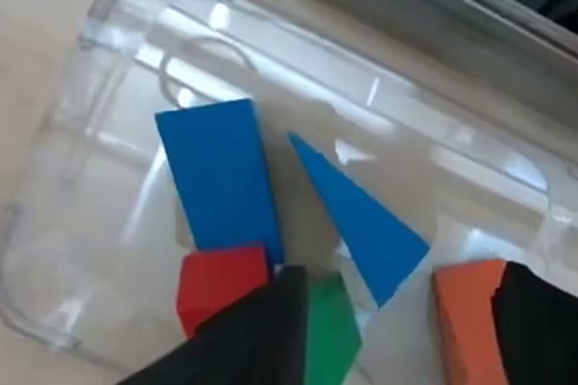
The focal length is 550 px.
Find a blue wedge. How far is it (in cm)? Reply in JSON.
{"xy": [360, 229], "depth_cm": 18.1}
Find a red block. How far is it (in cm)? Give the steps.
Position in the image: (220, 290)
Edges: (175, 306), (260, 245)
Size in pixels = √((260 - 175)² + (306 - 245)²) = 105 px
Physical size ≈ 3.4 cm
Depth = focal length · physical size / size in pixels = 550 · 3.4 / 105 = 17.8 cm
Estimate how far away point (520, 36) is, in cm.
19.5
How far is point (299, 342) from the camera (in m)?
0.092
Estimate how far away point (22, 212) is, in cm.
19.6
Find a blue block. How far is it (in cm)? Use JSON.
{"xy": [217, 170], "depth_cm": 17.9}
